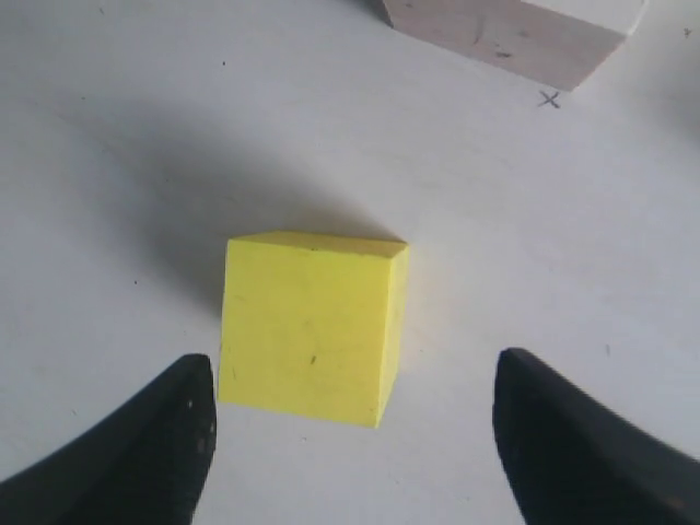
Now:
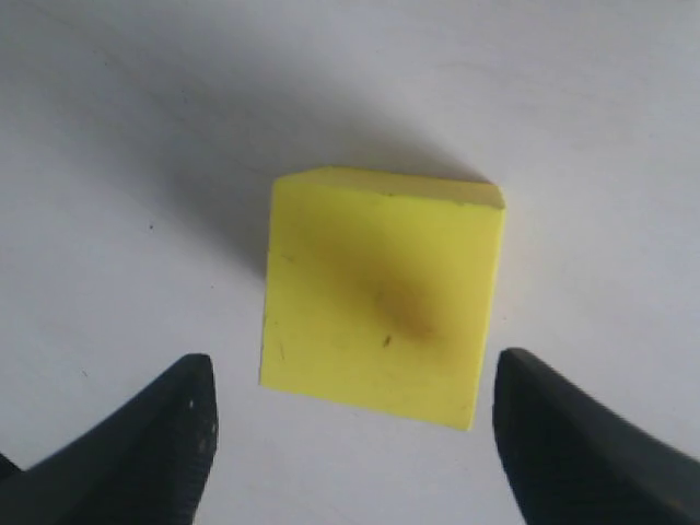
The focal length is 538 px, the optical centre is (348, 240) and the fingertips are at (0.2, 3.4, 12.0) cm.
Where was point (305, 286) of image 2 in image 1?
[251, 318]
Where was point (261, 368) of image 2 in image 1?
[218, 385]
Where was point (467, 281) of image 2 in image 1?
[369, 311]
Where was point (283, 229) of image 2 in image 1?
[234, 275]
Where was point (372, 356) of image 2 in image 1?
[302, 372]
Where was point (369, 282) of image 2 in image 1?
[299, 315]
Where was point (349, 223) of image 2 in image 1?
[284, 270]
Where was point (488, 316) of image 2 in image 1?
[385, 336]
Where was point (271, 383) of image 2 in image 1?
[226, 397]
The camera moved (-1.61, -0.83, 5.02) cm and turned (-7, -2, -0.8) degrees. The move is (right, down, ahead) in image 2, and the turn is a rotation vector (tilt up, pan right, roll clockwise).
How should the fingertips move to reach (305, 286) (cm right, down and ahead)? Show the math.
In image 1: (251, 318)
Lens distortion: small
Corrected for the turn = (251, 318) rotated by (7, 2, 0.8) degrees = (271, 250)
Parallax in y = 250 - 286 = -36 px
Pixels from centre = 250 - 240 = 10 px
Depth = (focal length * move down - pixels from centre * move ahead) / parallax = (538 * (-0.83) - 10 * 5.02) / (-36) = (-446.54 - 50.2) / (-36) = -496.74 / (-36) = 13.8 cm
Right of the camera = (x - centre x) * depth / focal length = (305 - 348) * 13.8 / 538 = -1.1 cm
Down from the camera = (y - centre y) * depth / focal length = (286 - 240) * 13.8 / 538 = 1.2 cm
From the fingertips = (right, down, depth) - fingertips = (-1.1, 1.2, 13.8) - (0.2, 3.4, 12.0) = (-1.3, -2.2, 1.8) cm
Between the fingers? no
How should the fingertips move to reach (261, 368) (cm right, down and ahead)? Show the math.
In image 1: (218, 385)
Lens distortion: small
Corrected for the turn = (218, 385) rotated by (7, 2, 0.8) degrees = (239, 314)
Parallax in y = 314 - 368 = -54 px
Pixels from centre = 314 - 240 = 74 px
Depth = (focal length * move down - pixels from centre * move ahead) / parallax = (538 * (-0.83) - 74 * 5.02) / (-54) = (-446.54 - 371.48) / (-54) = -818.02 / (-54) = 15.1 cm
Right of the camera = (x - centre x) * depth / focal length = (261 - 348) * 15.1 / 538 = -2.4 cm
Down from the camera = (y - centre y) * depth / focal length = (368 - 240) * 15.1 / 538 = 3.6 cm
From the fingertips = (right, down, depth) - fingertips = (-2.4, 3.6, 15.1) - (0.2, 3.4, 12.0) = (-2.6, 0.2, 3.1) cm
Between the fingers? no
